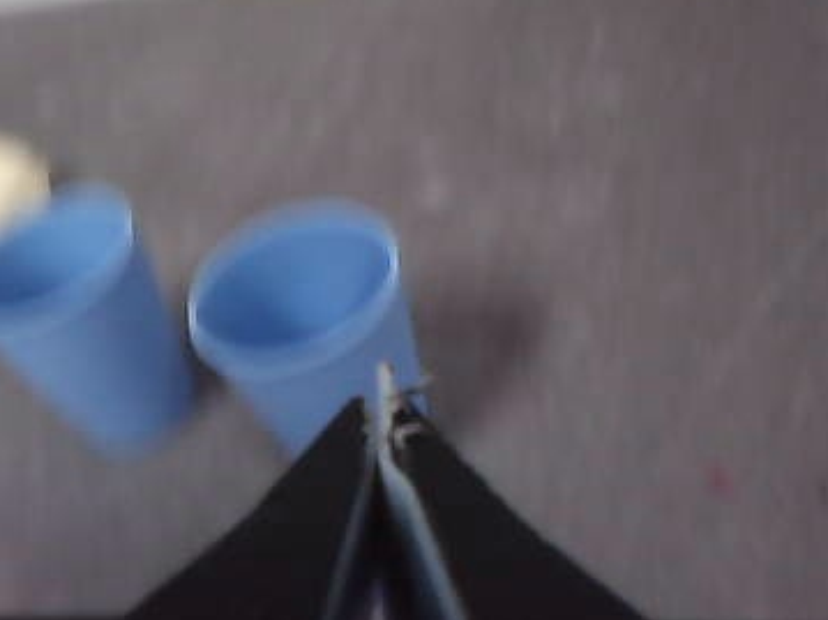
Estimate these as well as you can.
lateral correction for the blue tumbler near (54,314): left
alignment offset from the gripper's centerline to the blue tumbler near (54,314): left 13.0 cm, then down 11.1 cm
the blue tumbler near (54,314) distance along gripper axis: 25.9 cm
